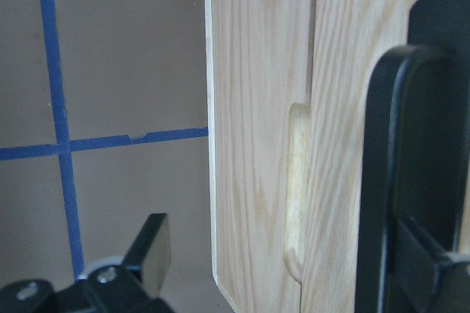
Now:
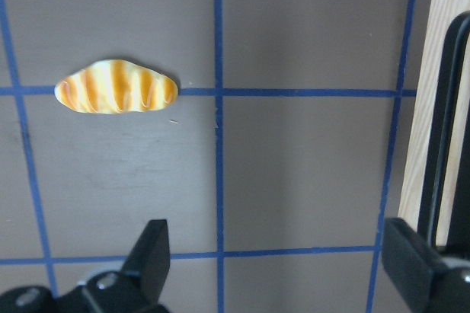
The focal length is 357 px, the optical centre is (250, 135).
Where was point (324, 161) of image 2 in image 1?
out of view
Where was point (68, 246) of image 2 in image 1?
out of view
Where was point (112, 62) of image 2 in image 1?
out of view
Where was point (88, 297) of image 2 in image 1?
on the gripper
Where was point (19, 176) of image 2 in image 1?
out of view
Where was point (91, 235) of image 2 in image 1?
out of view
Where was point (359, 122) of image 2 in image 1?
[0, 202]
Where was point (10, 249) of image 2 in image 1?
out of view
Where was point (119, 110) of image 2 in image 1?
out of view
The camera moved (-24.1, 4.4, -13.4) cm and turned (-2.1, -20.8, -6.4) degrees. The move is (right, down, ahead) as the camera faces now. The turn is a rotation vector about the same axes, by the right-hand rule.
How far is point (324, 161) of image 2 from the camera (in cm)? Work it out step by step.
In image 1: out of view, so can't triangulate
Depth ≈ 49.3 cm
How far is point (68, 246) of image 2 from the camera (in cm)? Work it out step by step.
In image 1: out of view, so can't triangulate
Depth ≈ 48.9 cm
